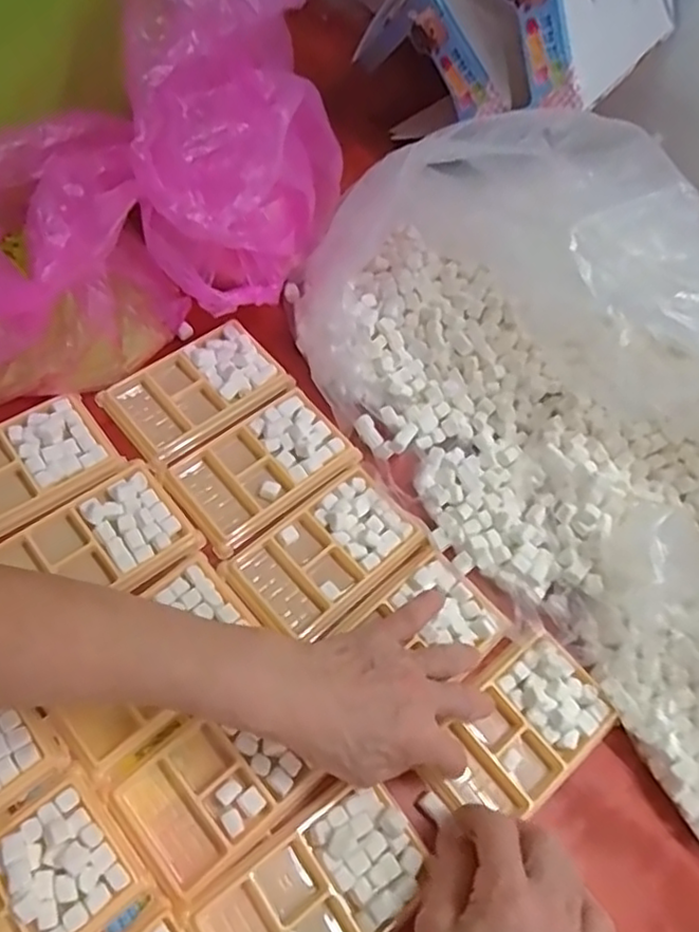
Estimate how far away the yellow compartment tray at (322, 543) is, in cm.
47.2
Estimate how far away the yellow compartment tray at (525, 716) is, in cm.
42.6
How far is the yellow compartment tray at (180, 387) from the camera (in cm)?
53.1
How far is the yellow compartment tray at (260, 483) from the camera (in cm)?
50.2
